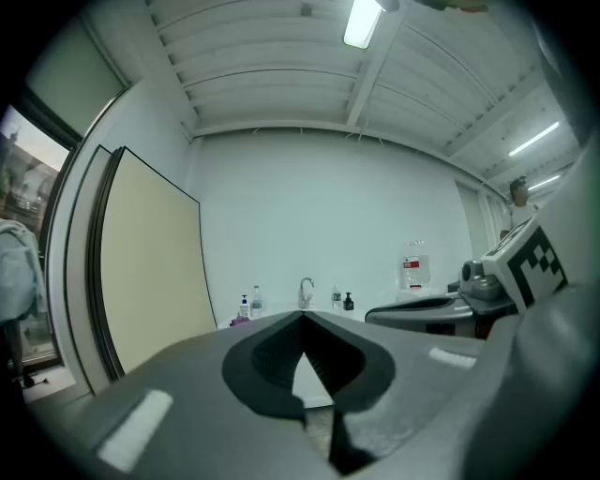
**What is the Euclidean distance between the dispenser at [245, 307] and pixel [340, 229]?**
approximately 1.06 m

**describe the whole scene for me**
it's a wide fisheye view of a white-walled room with a ribbed ceiling and bright tube lights. a faucet with a few bottles around it sits by the far wall, and a large cream panel stands on the left near a window or glass door. the gray and black gripper fills the bottom of the view.

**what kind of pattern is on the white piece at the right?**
a black and white blocky square marker

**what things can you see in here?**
a faucet, some bottles, a cream-colored panel, ceiling lights, a black and white marker and part of a gripper.

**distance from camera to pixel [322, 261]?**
approximately 1.28 m

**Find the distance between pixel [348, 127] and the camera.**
approximately 1.41 m

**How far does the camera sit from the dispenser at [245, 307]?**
approximately 0.88 m

